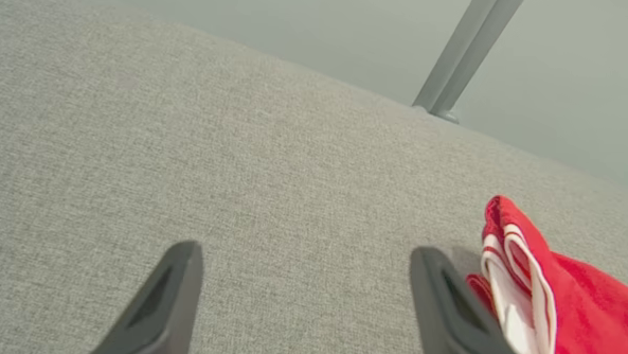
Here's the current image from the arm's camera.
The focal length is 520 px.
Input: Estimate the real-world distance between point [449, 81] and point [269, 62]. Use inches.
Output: Approx. 16.6 in
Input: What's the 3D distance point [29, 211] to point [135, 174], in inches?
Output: Approx. 2.1 in
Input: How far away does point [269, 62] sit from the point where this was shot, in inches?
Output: Approx. 16.2 in
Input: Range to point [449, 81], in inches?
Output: Approx. 30.1 in
